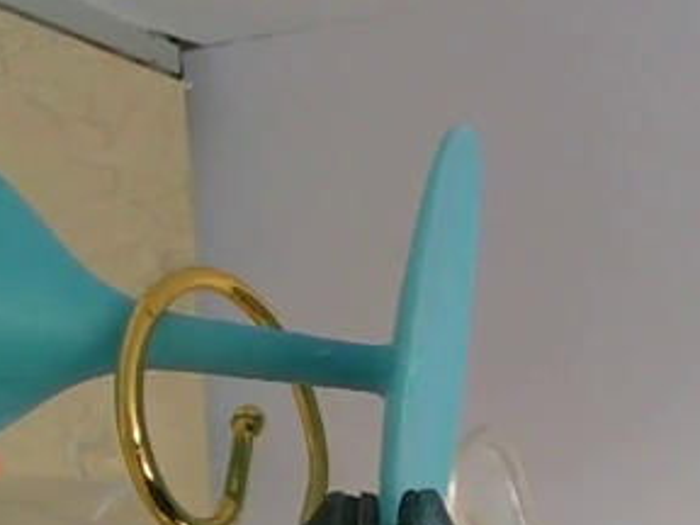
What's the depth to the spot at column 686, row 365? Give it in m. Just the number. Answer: 0.70
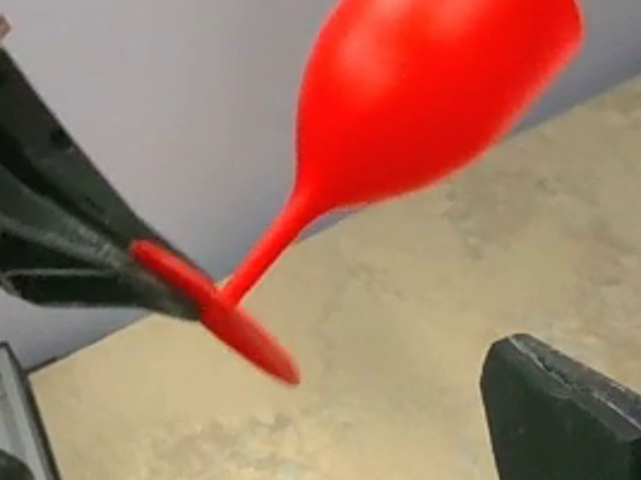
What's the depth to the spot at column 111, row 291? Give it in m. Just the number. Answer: 0.38
